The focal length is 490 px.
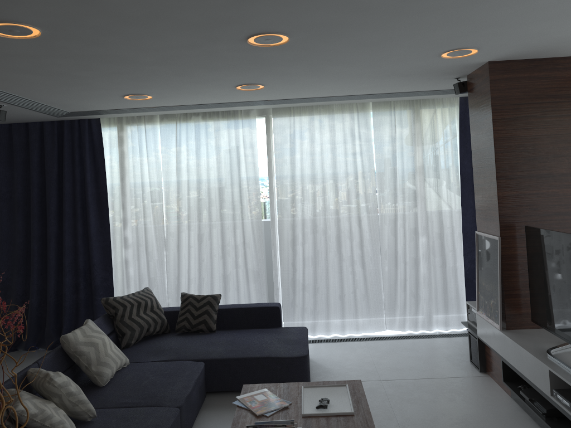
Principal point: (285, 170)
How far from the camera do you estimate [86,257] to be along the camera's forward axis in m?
5.57

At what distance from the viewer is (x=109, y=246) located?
18.1 feet

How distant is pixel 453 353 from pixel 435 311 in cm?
74

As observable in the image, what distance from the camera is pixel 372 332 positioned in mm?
5407

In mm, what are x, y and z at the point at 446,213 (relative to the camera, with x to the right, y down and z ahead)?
(1786, 483, 5449)

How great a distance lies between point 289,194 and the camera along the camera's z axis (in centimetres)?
551

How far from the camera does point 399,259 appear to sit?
545cm

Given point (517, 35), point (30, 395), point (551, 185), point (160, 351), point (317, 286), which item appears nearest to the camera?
point (30, 395)

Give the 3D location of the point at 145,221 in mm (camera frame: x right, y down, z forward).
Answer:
(-1570, 579, 5538)

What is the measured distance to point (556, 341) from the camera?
3410 millimetres

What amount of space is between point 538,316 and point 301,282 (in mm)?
2542

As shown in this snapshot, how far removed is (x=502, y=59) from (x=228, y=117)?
2941mm

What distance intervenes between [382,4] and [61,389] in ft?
9.17

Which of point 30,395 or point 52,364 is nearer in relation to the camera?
point 30,395

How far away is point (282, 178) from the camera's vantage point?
18.0 ft

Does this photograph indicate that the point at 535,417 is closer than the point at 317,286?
Yes

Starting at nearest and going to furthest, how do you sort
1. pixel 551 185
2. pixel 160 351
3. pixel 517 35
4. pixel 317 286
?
pixel 517 35
pixel 551 185
pixel 160 351
pixel 317 286

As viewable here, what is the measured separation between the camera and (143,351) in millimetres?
4238

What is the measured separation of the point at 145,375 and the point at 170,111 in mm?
2751

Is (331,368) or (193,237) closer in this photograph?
(331,368)

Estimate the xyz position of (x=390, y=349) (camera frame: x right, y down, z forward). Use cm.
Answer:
(104, 179, 489)

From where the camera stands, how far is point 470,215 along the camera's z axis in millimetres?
5403

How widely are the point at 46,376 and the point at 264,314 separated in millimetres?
2299
